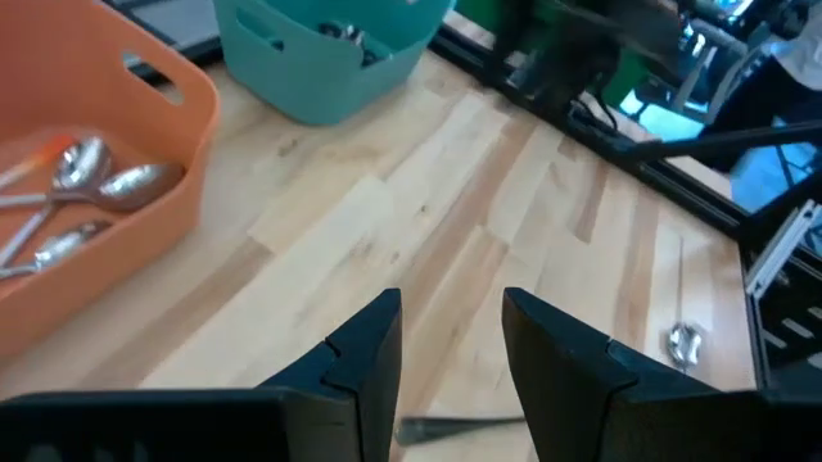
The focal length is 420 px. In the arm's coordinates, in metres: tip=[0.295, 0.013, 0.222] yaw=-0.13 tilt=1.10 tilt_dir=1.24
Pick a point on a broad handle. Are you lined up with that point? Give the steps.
Broad handle: pixel (30, 229)
Where the gripper would land if lowered straight down: below the picture
Gap right in the picture ≈ -0.225 m
Gap up in the picture ≈ 0.141 m
Picture right, in the arm's axes = (cos(yaw), sin(yaw)) = (cos(-0.13), sin(-0.13)) = (0.992, -0.130)
Picture up, in the arm's axes = (-sin(yaw), cos(yaw)) = (0.130, 0.992)
Move = gap right × picture right + gap up × picture up = -0.225 × (0.992, -0.130) + 0.141 × (0.130, 0.992) = (-0.205, 0.169) m
Target = tip + move = (0.295, 0.013) + (-0.205, 0.169) = (0.090, 0.182) m
Distance to move = √((-0.205)² + 0.169²) = 0.266 m
Lined up (within 0.02 m)? 0.266 ≥ 0.02, so no
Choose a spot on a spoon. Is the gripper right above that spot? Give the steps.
Spoon: pixel (84, 167)
Where the gripper would land if lowered straight down: below the picture
Gap right in the picture ≈ -0.212 m
Gap up in the picture ≈ 0.194 m
Picture right, in the arm's axes = (cos(yaw), sin(yaw)) = (cos(-0.13), sin(-0.13)) = (0.992, -0.130)
Picture up, in the arm's axes = (-sin(yaw), cos(yaw)) = (0.130, 0.992)
Move = gap right × picture right + gap up × picture up = -0.212 × (0.992, -0.130) + 0.194 × (0.130, 0.992) = (-0.185, 0.220) m
Target = tip + move = (0.295, 0.013) + (-0.185, 0.220) = (0.110, 0.233) m
Distance to move = √((-0.185)² + 0.220²) = 0.287 m
Lined up (within 0.02 m)? 0.287 ≥ 0.02, so no
